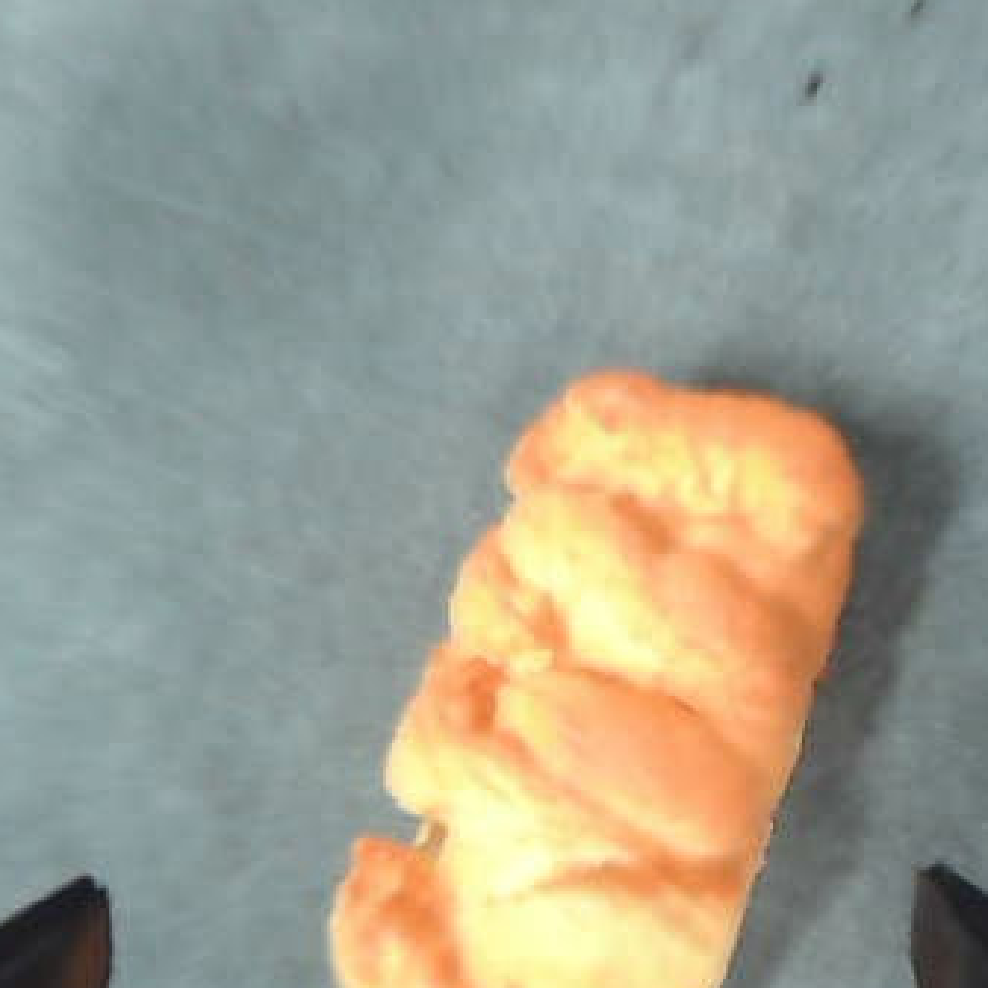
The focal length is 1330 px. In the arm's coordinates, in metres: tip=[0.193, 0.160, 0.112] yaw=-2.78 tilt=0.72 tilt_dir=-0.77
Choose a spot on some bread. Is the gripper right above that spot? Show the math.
Bread: pixel (609, 735)
Spot straight below the gripper: (676, 934)
Error right in the picture ≈ -0.008 m
Error up in the picture ≈ 0.027 m
Picture right, in the arm's axes = (cos(yaw), sin(yaw)) = (cos(-2.78), sin(-2.78)) = (-0.935, -0.354)
Picture up, in the arm's axes = (-sin(yaw), cos(yaw)) = (0.354, -0.935)
Move = error right × picture right + error up × picture up = -0.008 × (-0.935, -0.354) + 0.027 × (0.354, -0.935) = (0.017, -0.022) m
Goal = tip + move = (0.193, 0.160) + (0.017, -0.022) = (0.210, 0.138) m
Distance to move = √(0.017² + (-0.022)²) = 0.028 m
Lined up (within 0.02 m)? 0.028 ≥ 0.02, so no
